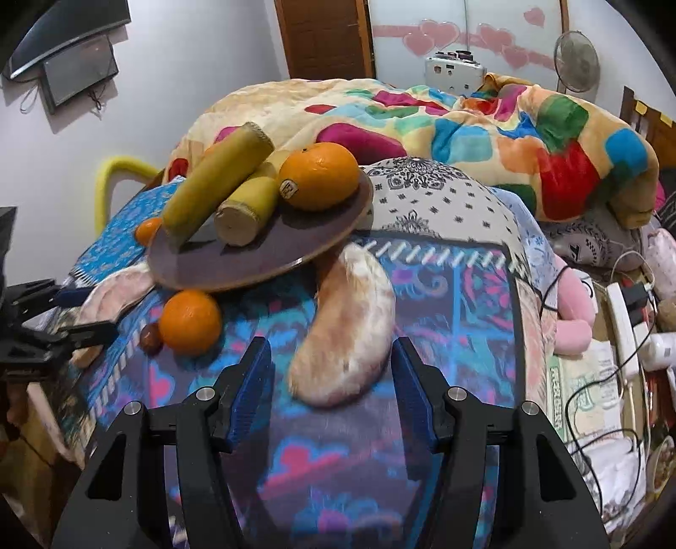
depth to the point at [464, 118] (mm) = 417
the point at [496, 464] distance from viewpoint (mm) = 75
depth reading for the point at [372, 109] (mm) = 511
the point at [273, 291] camera depth (mm) = 158
range to the point at [439, 273] (mm) = 149
